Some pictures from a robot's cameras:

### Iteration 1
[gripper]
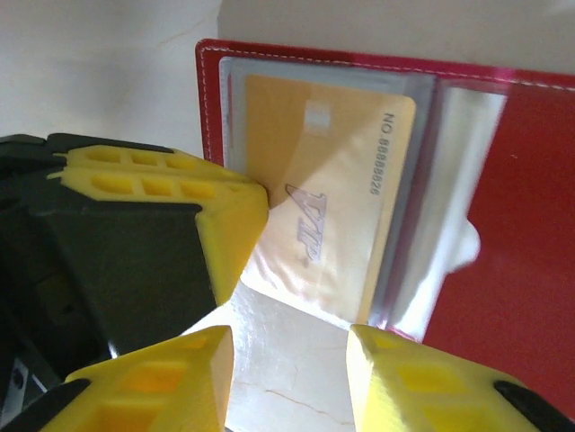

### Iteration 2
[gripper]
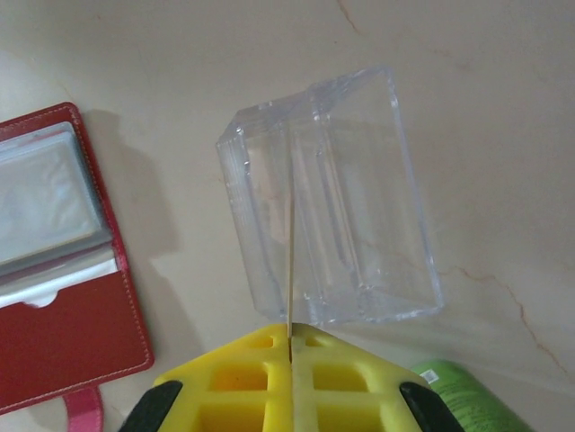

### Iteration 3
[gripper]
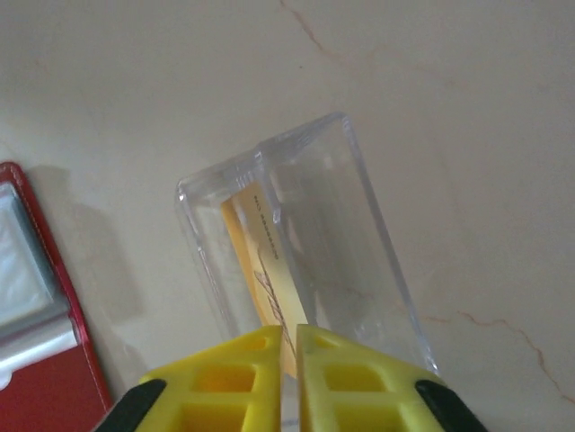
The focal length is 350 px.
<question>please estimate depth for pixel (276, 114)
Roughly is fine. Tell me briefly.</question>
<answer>Roughly 0.18 m from the viewpoint.</answer>
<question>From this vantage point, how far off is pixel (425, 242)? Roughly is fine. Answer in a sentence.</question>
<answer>It's about 0.18 m away.</answer>
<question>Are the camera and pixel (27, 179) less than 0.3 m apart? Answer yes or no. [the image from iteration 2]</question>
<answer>yes</answer>
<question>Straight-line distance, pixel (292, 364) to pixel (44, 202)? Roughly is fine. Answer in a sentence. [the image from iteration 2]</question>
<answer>That's roughly 0.19 m.</answer>
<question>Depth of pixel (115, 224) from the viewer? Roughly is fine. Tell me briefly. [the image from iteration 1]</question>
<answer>0.09 m, roughly.</answer>
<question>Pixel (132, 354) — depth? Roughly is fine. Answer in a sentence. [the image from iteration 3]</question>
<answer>I'd say 0.18 m.</answer>
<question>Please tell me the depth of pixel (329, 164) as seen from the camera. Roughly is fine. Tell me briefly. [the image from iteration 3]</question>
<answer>Close to 0.18 m.</answer>
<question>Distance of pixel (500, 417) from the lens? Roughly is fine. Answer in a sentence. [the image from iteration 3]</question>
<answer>It's roughly 0.18 m from the lens.</answer>
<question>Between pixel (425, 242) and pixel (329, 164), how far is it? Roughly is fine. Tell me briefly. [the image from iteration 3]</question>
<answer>approx 0.06 m</answer>
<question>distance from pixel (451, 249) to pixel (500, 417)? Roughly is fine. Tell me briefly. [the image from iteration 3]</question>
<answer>0.09 m or so.</answer>
